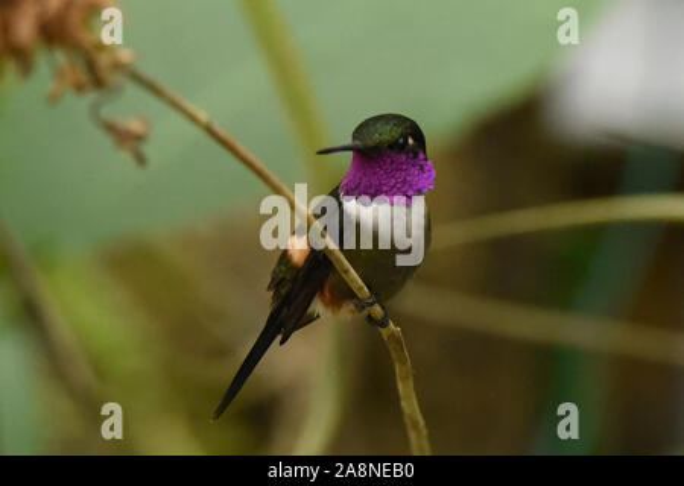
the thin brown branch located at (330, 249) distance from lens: 9.7 in
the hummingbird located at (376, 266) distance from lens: 10.9 in
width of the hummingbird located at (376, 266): 0.8 in
